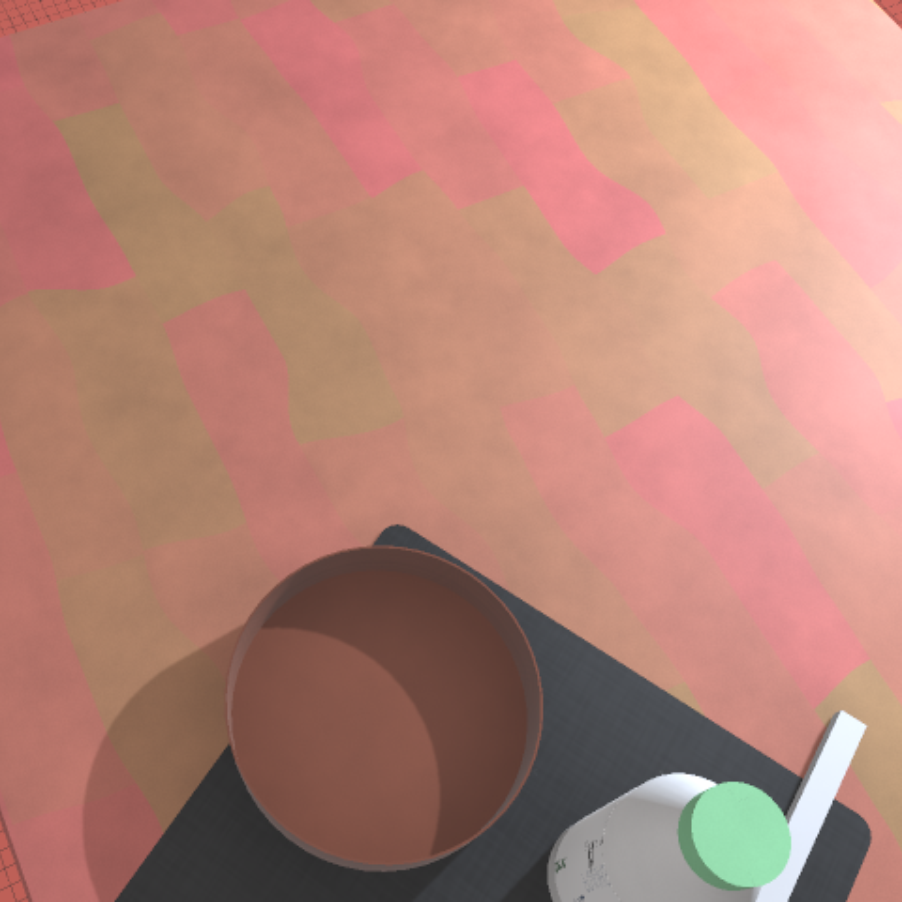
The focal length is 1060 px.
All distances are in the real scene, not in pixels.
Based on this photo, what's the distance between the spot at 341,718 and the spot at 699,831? 0.196 m
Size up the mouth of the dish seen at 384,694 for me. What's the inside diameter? 0.135 m
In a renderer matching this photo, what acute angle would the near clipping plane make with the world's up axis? 62°
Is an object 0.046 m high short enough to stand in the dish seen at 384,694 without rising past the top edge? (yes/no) No
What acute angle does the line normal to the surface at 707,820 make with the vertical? 0°
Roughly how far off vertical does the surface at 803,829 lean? 90°
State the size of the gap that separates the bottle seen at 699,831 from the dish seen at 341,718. 0.026 m
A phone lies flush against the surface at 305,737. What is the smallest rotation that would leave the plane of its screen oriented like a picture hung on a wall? 90°
